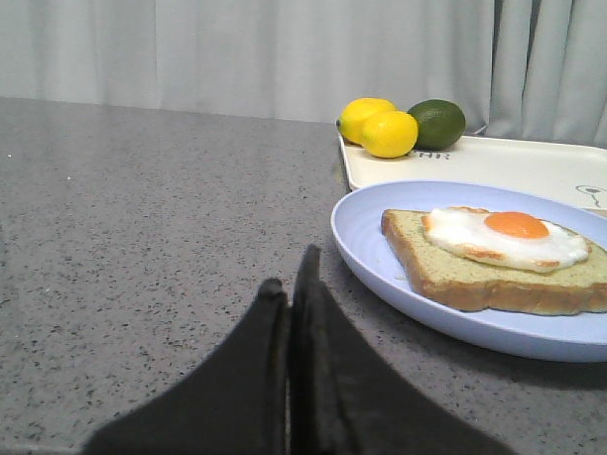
Prompt: Let me know the depth of pixel column 437, row 153.
Response: ~0.647 meters

Prompt: Depth reading at pixel column 153, row 234?
Response: ~0.366 meters

Prompt: Please tell me the depth of pixel column 441, row 26 as seen from the camera.
Response: ~0.720 meters

Prompt: Is pixel column 148, row 366 nearer the camera than pixel column 285, row 93 is? True or false?
Response: True

